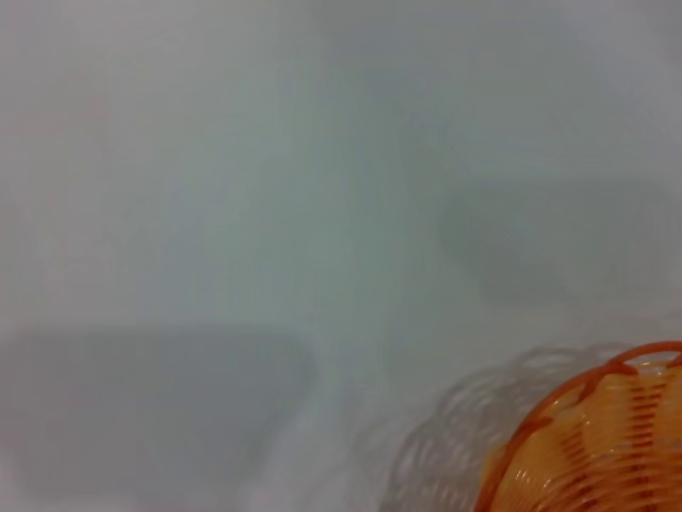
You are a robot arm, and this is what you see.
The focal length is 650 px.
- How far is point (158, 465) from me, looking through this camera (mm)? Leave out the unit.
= 200
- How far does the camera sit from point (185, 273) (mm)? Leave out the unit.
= 228
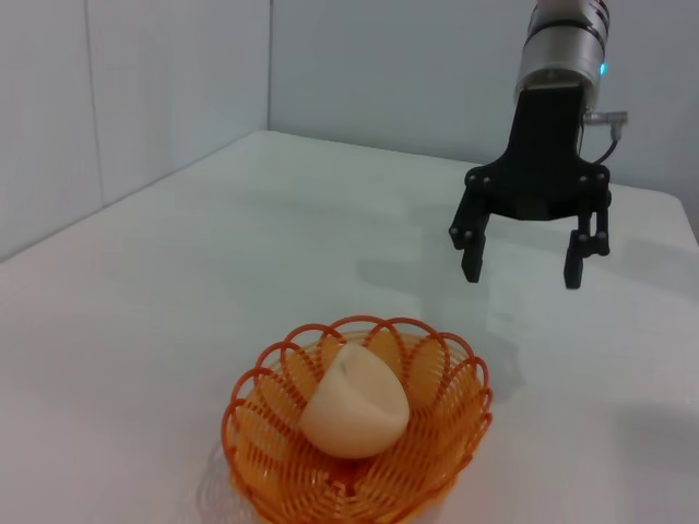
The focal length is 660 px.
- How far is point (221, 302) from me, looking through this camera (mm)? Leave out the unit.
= 532
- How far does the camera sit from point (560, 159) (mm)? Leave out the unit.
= 440
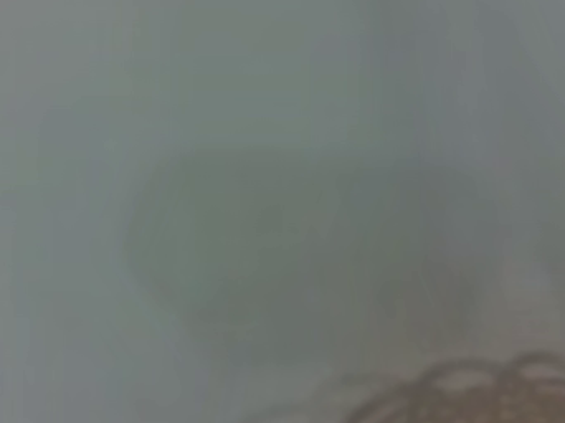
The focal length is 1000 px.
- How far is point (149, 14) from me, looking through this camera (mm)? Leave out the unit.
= 235
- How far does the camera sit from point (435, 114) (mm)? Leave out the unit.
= 285
